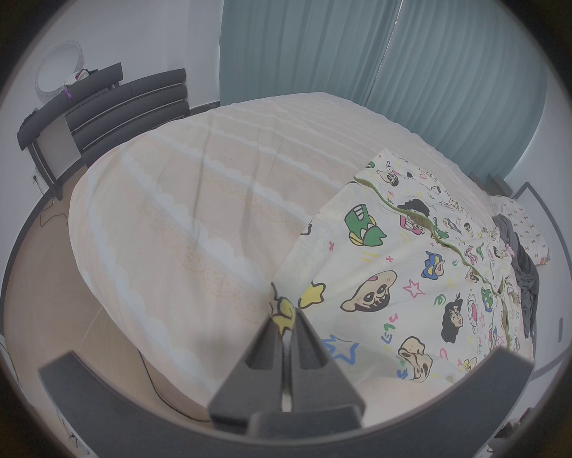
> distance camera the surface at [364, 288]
10.4 centimeters.
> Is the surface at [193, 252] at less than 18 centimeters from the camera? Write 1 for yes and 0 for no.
1
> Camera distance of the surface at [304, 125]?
31.7 centimeters.
